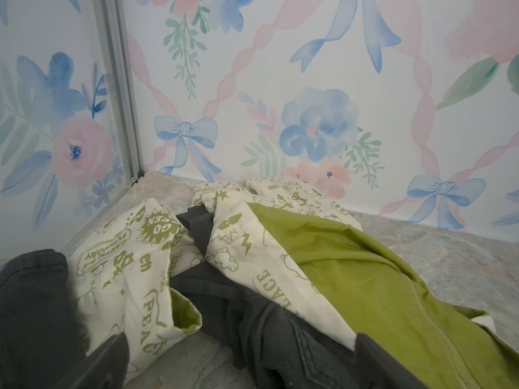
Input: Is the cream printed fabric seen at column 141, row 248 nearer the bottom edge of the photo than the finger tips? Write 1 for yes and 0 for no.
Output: 0
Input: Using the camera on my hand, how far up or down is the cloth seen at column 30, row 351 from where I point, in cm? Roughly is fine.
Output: down by 11 cm
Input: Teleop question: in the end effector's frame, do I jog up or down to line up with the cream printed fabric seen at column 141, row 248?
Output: down
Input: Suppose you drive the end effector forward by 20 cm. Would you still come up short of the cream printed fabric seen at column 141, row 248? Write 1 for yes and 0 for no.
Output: 0
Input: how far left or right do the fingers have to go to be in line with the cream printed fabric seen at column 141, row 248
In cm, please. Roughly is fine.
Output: left by 9 cm
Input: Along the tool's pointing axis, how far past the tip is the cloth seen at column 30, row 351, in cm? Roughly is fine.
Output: 8 cm
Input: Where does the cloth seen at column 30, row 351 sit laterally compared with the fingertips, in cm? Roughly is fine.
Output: left by 19 cm
